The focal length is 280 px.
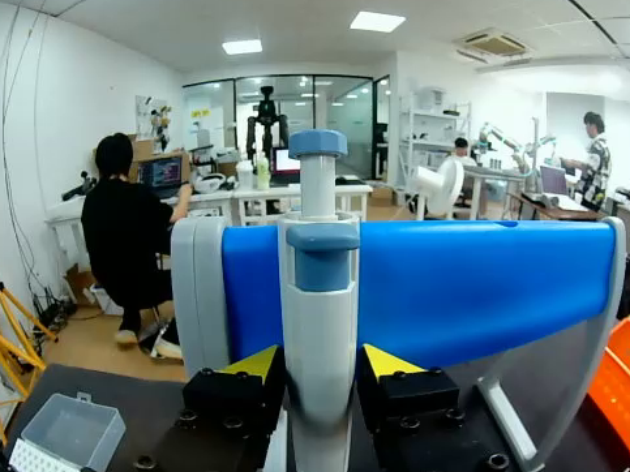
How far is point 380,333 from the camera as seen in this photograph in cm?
10.7

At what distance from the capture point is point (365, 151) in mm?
5631

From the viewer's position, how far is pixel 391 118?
4.341 m

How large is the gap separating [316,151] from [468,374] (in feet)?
1.288

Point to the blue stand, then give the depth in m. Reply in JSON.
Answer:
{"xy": [461, 290], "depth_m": 0.107}

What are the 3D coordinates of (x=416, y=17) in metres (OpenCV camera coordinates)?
(1.213, -2.667, 2.410)

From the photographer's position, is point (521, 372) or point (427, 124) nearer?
point (521, 372)

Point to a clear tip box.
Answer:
(65, 438)

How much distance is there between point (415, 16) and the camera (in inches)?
93.37

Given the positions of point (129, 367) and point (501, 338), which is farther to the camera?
point (129, 367)

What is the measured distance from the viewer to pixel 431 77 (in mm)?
3876

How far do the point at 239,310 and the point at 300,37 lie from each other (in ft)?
14.832

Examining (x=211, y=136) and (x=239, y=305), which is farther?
(x=211, y=136)

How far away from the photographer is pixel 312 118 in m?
5.307

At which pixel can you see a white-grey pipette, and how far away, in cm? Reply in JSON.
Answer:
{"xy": [320, 310], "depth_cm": 7.5}

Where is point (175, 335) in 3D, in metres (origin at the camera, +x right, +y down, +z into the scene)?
(-0.791, 0.558, 1.352)

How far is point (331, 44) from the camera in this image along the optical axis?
149.06 inches

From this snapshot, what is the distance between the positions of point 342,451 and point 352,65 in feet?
19.715

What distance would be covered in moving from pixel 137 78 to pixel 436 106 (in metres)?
4.611

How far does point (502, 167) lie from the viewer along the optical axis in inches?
113.16
